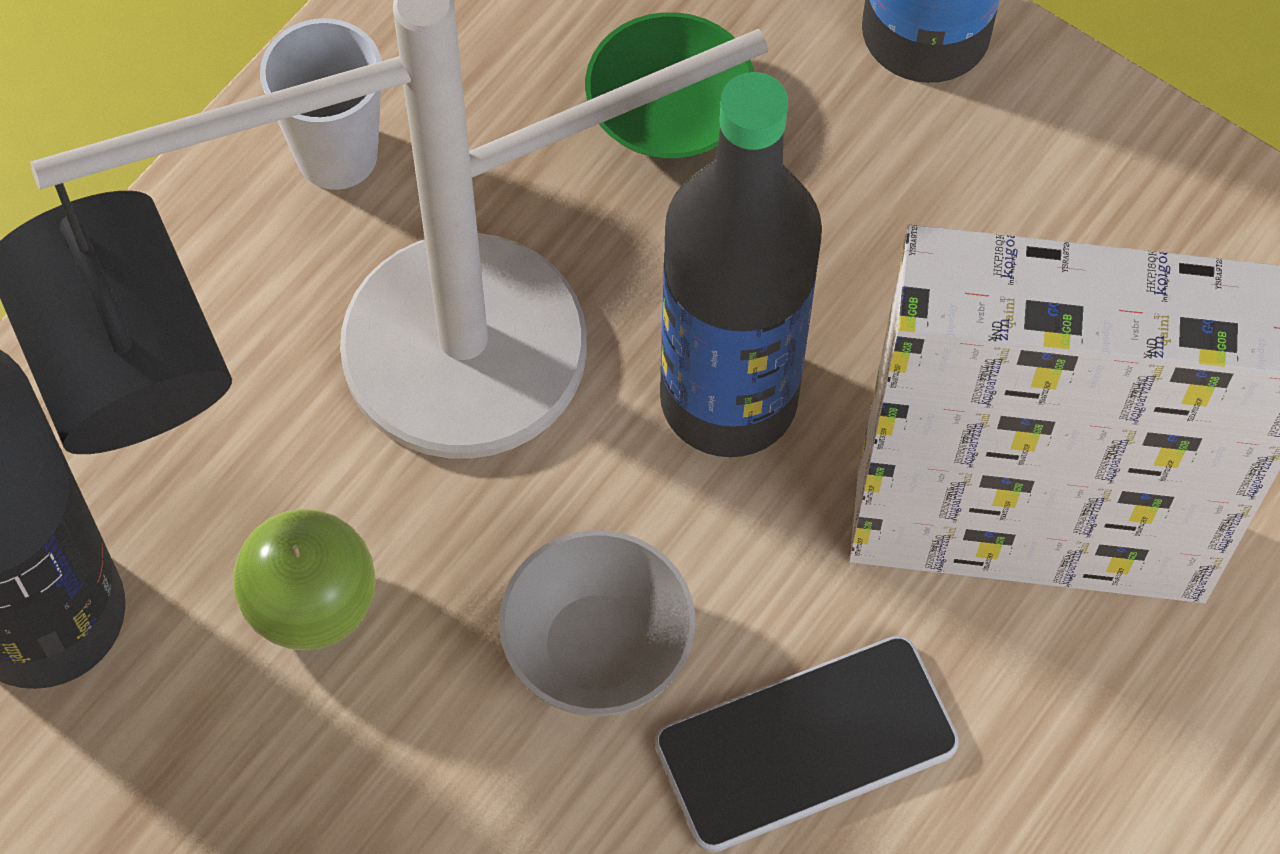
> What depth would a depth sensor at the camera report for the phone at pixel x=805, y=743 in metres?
1.35
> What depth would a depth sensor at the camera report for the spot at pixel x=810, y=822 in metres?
1.34
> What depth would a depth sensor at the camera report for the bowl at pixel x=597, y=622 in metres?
1.38
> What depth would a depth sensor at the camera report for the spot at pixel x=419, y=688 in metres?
1.37
